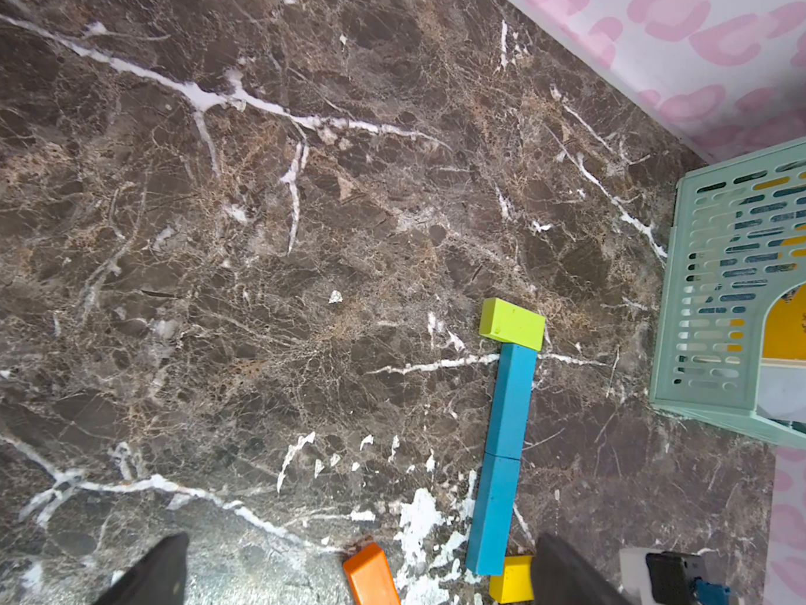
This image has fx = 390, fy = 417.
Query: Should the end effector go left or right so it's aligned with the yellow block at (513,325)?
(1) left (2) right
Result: 2
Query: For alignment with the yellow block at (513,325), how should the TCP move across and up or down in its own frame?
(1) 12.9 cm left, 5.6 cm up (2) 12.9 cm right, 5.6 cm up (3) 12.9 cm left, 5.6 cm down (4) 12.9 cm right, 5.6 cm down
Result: 4
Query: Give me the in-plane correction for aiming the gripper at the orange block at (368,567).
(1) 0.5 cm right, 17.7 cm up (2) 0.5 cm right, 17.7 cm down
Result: 2
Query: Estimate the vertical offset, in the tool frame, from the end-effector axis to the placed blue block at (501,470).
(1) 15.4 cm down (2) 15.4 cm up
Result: 1
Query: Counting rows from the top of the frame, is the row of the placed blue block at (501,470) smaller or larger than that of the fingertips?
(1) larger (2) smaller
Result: 2
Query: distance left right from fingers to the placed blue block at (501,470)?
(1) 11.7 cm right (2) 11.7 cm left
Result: 1
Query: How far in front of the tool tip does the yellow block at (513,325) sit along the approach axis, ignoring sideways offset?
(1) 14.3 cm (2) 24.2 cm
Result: 2
